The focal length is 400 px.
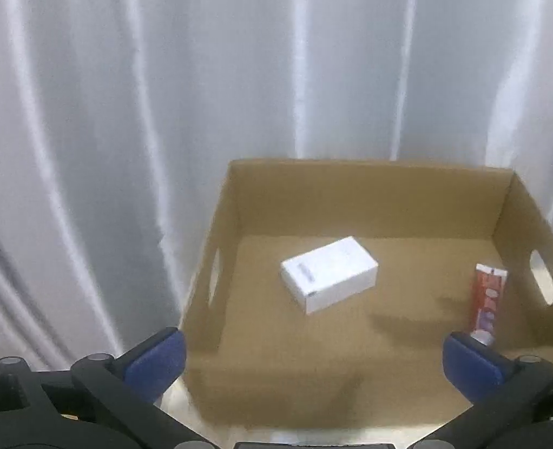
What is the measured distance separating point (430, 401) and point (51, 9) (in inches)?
22.44

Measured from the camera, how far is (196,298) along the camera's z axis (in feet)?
1.032

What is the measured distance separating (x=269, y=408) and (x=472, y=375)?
22.6cm

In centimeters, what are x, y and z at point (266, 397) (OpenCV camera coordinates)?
(-0.9, 13.1, 28.8)

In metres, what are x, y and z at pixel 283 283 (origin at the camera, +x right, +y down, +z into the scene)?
(0.008, 0.064, 0.439)

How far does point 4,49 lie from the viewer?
0.401m

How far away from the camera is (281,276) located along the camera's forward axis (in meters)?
0.444

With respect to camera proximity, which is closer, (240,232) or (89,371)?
(89,371)

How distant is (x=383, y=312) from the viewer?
0.399 meters

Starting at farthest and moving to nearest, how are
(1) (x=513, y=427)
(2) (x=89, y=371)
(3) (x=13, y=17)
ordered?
(3) (x=13, y=17) > (2) (x=89, y=371) > (1) (x=513, y=427)

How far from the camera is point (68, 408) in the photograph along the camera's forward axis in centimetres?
8.3

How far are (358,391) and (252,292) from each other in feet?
0.606

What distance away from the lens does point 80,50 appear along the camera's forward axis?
0.415 m

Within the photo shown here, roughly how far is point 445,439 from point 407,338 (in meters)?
0.331

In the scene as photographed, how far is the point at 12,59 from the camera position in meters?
0.410

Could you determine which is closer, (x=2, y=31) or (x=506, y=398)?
(x=506, y=398)

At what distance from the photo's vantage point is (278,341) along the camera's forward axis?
14.96 inches

